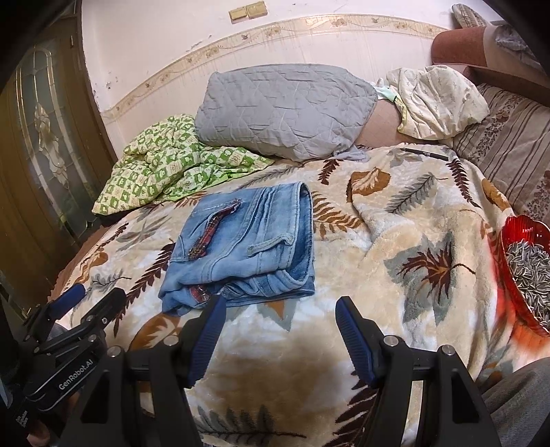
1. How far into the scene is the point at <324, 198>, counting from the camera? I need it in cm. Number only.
39.3
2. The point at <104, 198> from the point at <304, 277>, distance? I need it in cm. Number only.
79.0
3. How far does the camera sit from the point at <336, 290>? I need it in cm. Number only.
23.6
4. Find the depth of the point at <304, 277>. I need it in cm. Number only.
22.2
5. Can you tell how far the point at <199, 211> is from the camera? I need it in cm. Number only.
33.3
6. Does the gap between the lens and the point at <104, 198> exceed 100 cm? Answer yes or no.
No.
